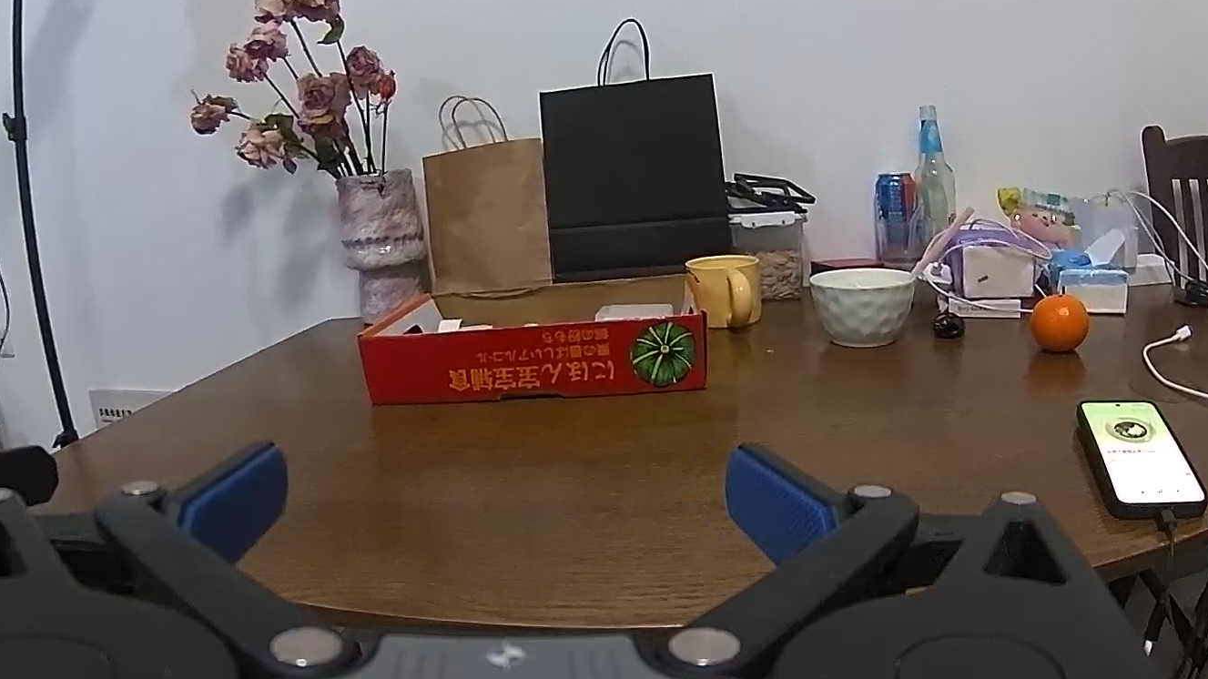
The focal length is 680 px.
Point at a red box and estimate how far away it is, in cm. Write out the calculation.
Location: (544, 339)
Edges: (361, 353), (704, 331)
Apparent size = sqrt((704 - 361)^2 + (353 - 331)^2) = 344 px
Actual size ≈ 32.1 cm
Depth = focal length * actual size / apparent size = 680 * 32.1 / 344 = 63.5 cm
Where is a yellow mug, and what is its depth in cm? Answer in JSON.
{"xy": [722, 282], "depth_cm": 78.1}
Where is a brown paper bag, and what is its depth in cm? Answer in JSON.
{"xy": [484, 192], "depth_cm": 103.3}
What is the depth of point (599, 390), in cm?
60.4
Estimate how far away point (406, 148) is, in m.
1.12
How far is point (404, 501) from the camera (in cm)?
44.4
